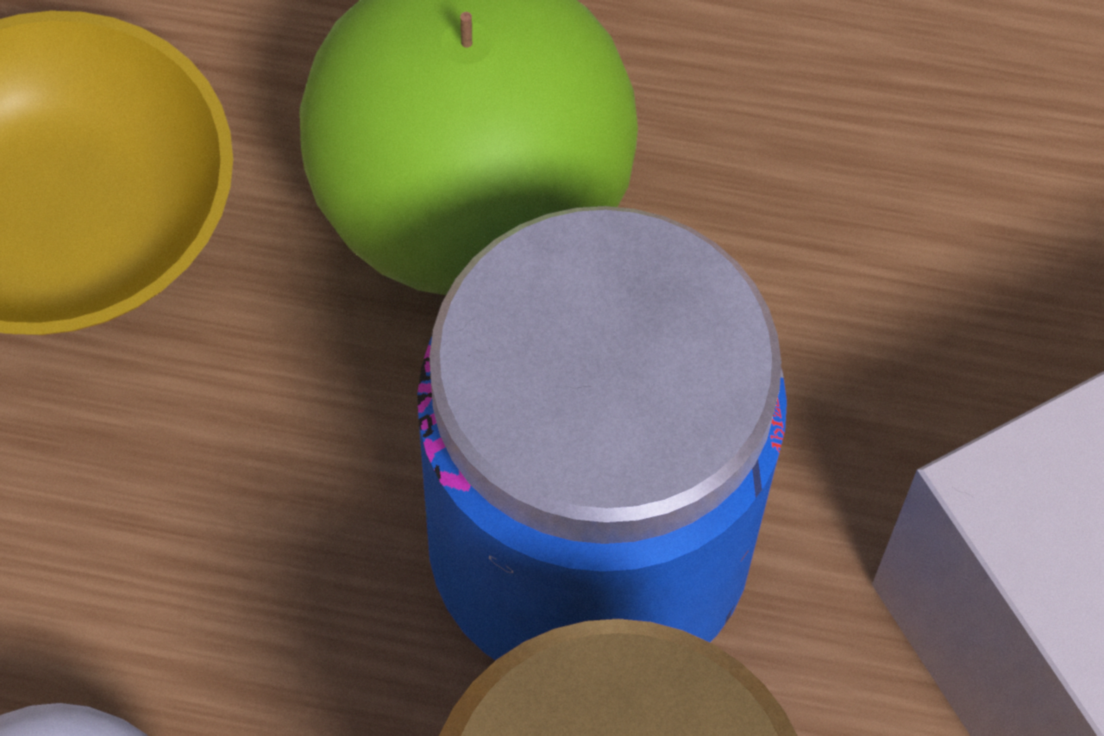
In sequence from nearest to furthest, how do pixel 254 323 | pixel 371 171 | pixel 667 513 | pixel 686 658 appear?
1. pixel 686 658
2. pixel 667 513
3. pixel 371 171
4. pixel 254 323

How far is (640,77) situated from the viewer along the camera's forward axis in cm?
60.6

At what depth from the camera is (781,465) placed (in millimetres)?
560

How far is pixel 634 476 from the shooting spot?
449 millimetres

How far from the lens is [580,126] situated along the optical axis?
527mm

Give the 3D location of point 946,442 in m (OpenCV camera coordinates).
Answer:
(0.093, 0.018, 0.563)

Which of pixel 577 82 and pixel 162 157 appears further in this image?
pixel 162 157

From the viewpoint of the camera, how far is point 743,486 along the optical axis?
0.467 meters

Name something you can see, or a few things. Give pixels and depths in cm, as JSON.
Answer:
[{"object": "jar", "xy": [598, 428], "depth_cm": 45.3}]

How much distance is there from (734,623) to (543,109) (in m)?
0.125

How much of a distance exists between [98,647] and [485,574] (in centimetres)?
10.4

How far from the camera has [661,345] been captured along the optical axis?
1.513 ft

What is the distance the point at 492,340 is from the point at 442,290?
89mm

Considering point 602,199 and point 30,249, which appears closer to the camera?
point 602,199

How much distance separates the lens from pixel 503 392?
0.456m

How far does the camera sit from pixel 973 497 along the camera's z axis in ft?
1.585

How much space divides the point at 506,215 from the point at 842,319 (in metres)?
0.098

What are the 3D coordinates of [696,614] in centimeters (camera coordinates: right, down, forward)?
(3.1, 5.2, 50.4)
